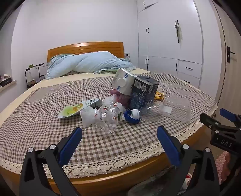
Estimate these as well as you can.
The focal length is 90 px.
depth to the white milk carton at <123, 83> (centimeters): 28
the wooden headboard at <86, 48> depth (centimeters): 168
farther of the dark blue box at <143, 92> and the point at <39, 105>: point at <39, 105>
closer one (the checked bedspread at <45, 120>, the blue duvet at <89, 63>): checked bedspread
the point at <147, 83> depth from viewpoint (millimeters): 253
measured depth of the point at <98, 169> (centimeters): 15
